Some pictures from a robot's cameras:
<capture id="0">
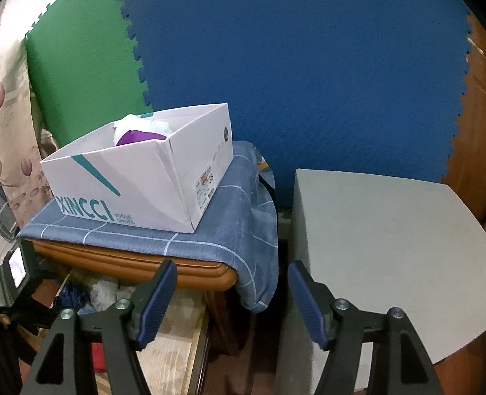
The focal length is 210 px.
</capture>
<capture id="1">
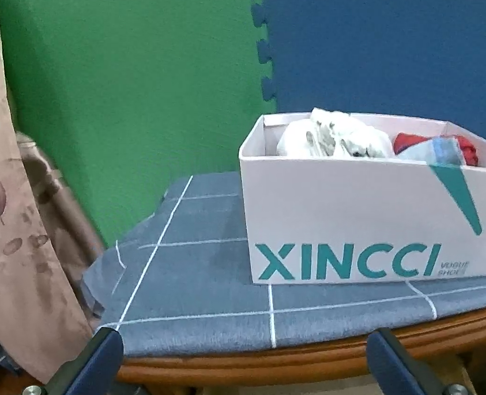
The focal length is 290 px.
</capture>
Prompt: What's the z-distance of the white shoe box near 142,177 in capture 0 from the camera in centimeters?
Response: about 19.1 cm

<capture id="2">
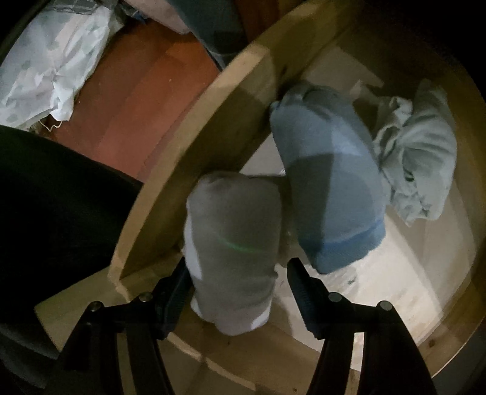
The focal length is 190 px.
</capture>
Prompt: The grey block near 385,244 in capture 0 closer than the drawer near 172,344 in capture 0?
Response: yep

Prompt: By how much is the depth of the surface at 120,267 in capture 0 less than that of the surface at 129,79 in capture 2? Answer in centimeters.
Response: 22.2 cm

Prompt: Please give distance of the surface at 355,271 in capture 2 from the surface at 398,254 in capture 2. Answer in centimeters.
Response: about 3.9 cm

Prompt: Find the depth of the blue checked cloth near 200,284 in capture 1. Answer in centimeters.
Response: about 25.0 cm

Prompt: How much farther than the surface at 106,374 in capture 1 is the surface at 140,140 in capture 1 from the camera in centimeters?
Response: about 50.2 cm

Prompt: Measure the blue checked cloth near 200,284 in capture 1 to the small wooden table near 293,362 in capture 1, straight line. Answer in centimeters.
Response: about 11.2 cm

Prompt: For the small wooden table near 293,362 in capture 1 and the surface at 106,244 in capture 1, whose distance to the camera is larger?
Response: the surface at 106,244 in capture 1

